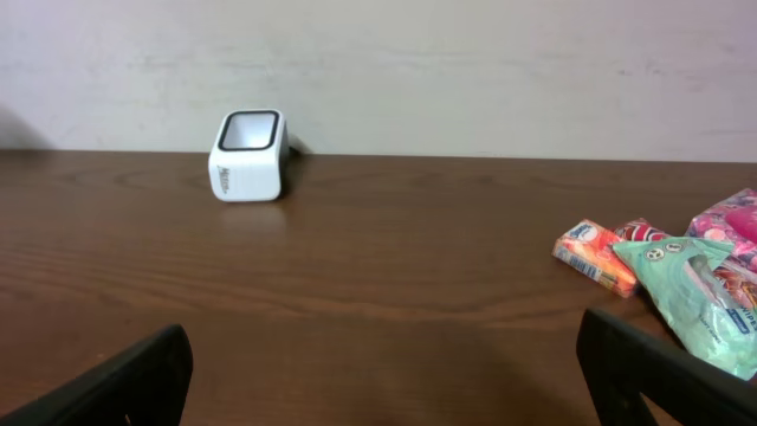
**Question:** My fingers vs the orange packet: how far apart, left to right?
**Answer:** 19.2 cm right.

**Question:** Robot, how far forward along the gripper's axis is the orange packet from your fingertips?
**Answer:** Around 23.9 cm.

